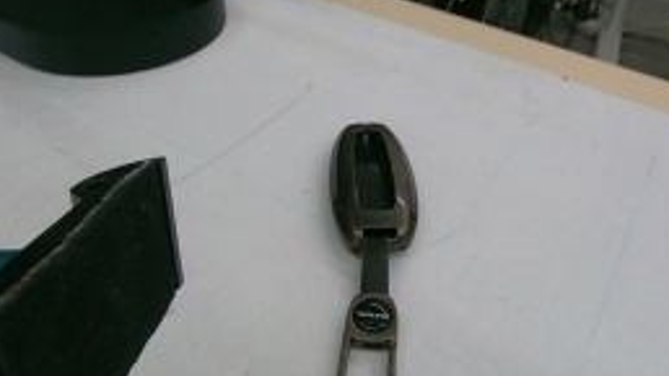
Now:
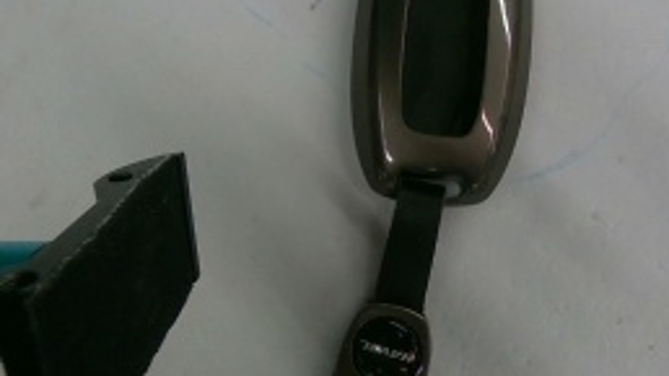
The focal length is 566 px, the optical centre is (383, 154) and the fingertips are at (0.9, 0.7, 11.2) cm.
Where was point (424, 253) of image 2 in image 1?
[383, 265]
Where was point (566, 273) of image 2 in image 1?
[464, 282]
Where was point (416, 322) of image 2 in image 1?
[386, 299]
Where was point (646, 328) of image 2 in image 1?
[517, 300]
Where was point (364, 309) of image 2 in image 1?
[355, 299]
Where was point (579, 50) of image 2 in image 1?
[441, 192]
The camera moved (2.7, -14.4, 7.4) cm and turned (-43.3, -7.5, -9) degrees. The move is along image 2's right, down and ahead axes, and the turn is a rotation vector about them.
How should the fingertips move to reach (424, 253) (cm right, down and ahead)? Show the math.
In image 1: (383, 265)
Lens distortion: small
With the camera's turn undone = (383, 265) rotated by (43.3, 7.5, 9) degrees = (486, -197)
Parallax in y = -197 − 253 = -450 px
Pixels from centre = -197 − 154 = -351 px
Depth = (focal length × move down − pixels from centre × move ahead) ÷ parallax = (566 × (-14.4) − (-351) × 7.4) ÷ (-450) = (-8150.4 − (-2597.4)) ÷ (-450) = -5553 ÷ (-450) = 12.3 cm
Right of the camera = (x − centre x) × depth ÷ focal length = (424 − 383) × 12.3 ÷ 566 = 0.9 cm
Down from the camera = (y − centre y) × depth ÷ focal length = (253 − 154) × 12.3 ÷ 566 = 2.2 cm
From the fingertips = (right, down, depth) − fingertips = (0.9, 2.2, 12.3) − (0.9, 0.7, 11.2) = (0.0, 1.5, 1.1) cm
If I closed now, would that point be between the fingertips? maybe
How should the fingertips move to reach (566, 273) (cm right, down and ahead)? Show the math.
In image 1: (464, 282)
Lens distortion: small
With the camera's turn undone = (464, 282) rotated by (43.3, 7.5, 9) degrees = (574, -160)
Parallax in y = -160 − 273 = -433 px
Pixels from centre = -160 − 154 = -314 px
Depth = (focal length × move down − pixels from centre × move ahead) ÷ parallax = (566 × (-14.4) − (-314) × 7.4) ÷ (-433) = (-8150.4 − (-2323.6)) ÷ (-433) = -5826.8 ÷ (-433) = 13.5 cm
Right of the camera = (x − centre x) × depth ÷ focal length = (566 − 383) × 13.5 ÷ 566 = 4.4 cm
Down from the camera = (y − centre y) × depth ÷ focal length = (273 − 154) × 13.5 ÷ 566 = 2.8 cm
From the fingertips = (right, down, depth) − fingertips = (4.4, 2.8, 13.5) − (0.9, 0.7, 11.2) = (3.5, 2.1, 2.3) cm
If I closed now, would that point be between the fingertips? no
